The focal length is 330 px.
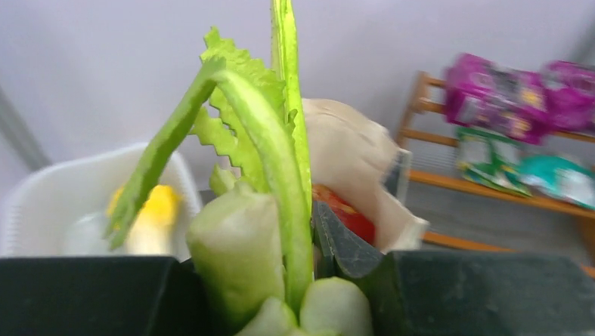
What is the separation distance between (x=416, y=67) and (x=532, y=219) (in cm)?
46.3

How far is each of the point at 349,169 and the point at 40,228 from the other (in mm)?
557

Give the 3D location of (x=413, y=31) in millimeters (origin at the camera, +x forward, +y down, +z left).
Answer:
(626, -265, -224)

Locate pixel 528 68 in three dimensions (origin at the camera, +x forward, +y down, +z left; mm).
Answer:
(778, -242, -560)

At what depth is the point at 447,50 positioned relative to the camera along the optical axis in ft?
2.223

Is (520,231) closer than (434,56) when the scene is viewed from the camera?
No

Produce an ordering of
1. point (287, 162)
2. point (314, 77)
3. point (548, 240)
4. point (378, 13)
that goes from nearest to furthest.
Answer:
point (287, 162) < point (378, 13) < point (314, 77) < point (548, 240)

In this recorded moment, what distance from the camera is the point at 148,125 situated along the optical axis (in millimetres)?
631

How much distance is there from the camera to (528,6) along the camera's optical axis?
25.44 inches

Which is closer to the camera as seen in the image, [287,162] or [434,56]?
[287,162]

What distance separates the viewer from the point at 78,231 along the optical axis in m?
0.663

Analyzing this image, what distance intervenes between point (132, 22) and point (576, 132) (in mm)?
727

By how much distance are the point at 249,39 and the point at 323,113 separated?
0.599 ft

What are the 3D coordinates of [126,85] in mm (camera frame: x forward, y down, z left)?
(563, -143, 296)

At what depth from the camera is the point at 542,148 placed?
0.657 m

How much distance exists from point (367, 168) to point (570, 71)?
370mm

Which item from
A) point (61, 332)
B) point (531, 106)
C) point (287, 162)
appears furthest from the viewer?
point (531, 106)

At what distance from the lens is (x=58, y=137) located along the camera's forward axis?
1.969ft

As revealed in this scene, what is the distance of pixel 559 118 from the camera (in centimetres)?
51.9

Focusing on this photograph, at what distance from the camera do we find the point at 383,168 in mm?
516

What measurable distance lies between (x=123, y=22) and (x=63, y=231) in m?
0.420

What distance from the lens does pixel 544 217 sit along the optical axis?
778 mm

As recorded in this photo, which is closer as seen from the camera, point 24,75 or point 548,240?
point 24,75
